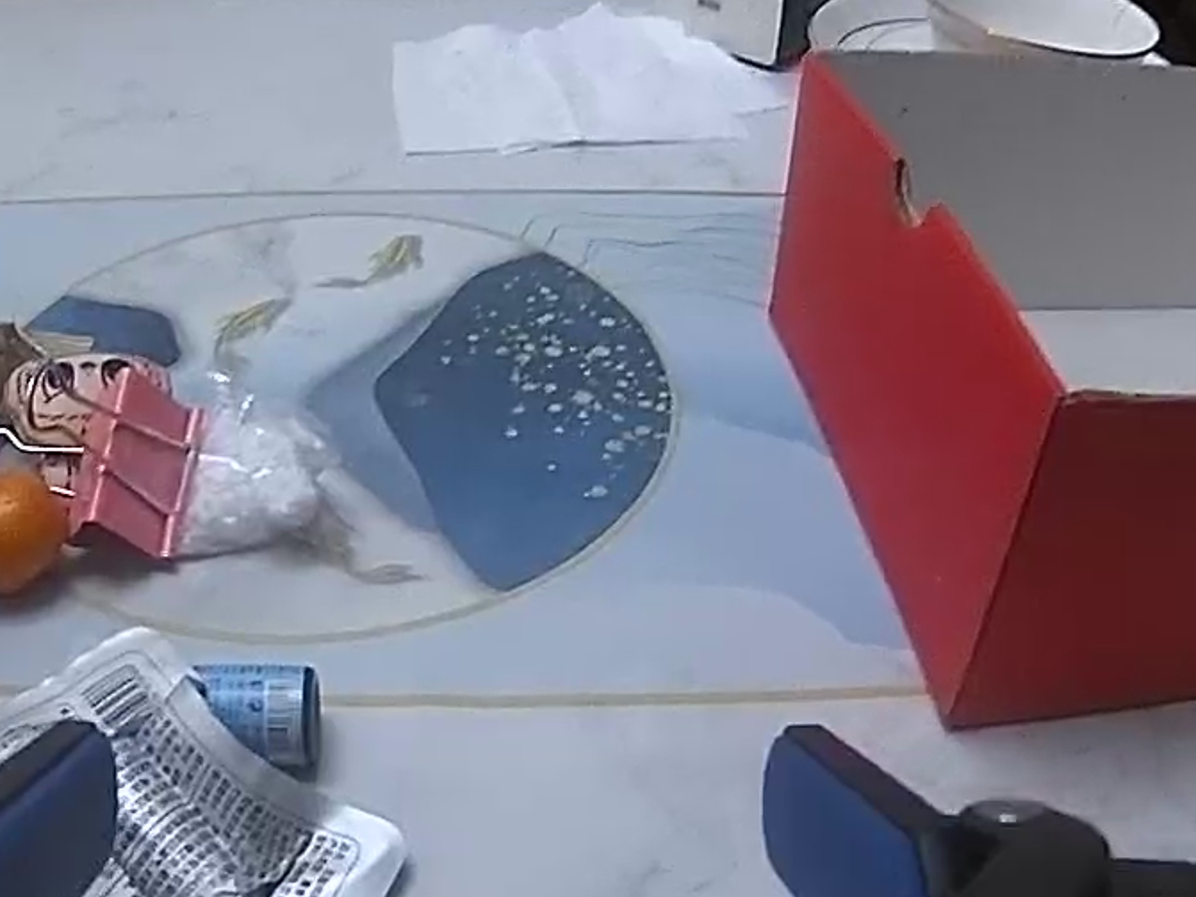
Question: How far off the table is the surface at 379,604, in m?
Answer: 0.000 metres

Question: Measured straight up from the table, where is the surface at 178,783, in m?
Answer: 0.025 metres

